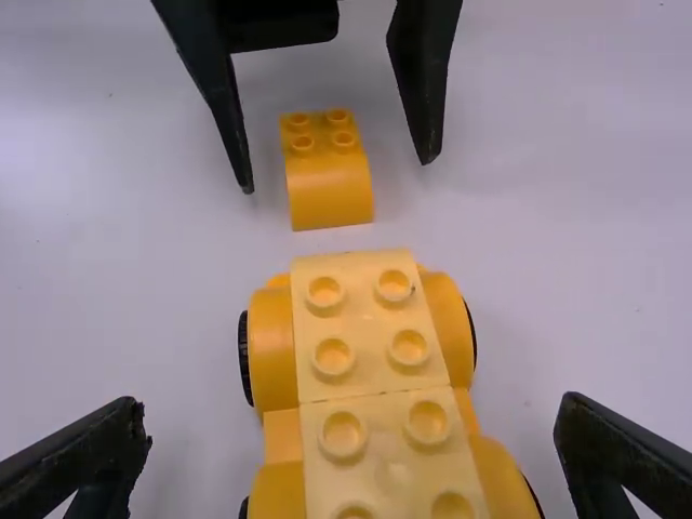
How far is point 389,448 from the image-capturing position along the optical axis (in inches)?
3.11

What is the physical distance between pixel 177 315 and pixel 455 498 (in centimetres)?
10.6

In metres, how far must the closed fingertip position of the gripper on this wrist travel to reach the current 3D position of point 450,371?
0.028

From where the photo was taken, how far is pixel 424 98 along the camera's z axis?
0.154 meters

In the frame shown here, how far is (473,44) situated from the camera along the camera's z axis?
26.7cm

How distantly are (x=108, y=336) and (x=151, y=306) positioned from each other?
16mm

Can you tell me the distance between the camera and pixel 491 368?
0.434 feet

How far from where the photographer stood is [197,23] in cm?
13.2

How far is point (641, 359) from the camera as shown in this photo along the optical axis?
0.440 feet

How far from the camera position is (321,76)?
241 millimetres

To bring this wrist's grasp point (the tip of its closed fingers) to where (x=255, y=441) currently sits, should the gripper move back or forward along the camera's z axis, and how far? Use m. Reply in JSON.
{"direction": "forward", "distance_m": 0.023}

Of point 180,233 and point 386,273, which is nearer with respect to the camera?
point 386,273

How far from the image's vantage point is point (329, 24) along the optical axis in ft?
0.627

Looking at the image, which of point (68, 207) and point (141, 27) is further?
point (141, 27)

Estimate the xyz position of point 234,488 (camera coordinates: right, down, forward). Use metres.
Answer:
(-0.030, 0.059, 0.110)

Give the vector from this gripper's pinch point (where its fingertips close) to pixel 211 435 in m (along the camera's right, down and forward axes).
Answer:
(-0.039, 0.013, 0.024)

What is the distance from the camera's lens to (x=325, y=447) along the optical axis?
77mm

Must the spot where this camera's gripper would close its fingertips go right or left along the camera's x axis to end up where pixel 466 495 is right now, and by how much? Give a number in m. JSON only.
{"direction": "right", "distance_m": 0.020}

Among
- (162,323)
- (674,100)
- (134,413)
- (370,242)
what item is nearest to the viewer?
(134,413)

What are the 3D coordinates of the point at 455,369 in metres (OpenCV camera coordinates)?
(0.027, 0.026, 0.106)

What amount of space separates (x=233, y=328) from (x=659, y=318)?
0.145 m

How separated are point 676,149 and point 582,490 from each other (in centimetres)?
19.2

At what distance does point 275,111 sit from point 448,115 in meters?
0.089

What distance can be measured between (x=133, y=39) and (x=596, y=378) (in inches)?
12.25

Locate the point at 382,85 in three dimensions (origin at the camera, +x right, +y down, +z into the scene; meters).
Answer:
(0.019, -0.100, 0.236)

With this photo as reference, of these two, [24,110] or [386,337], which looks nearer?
[386,337]

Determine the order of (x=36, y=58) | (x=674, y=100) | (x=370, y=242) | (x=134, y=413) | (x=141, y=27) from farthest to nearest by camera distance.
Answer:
(x=141, y=27)
(x=36, y=58)
(x=674, y=100)
(x=370, y=242)
(x=134, y=413)
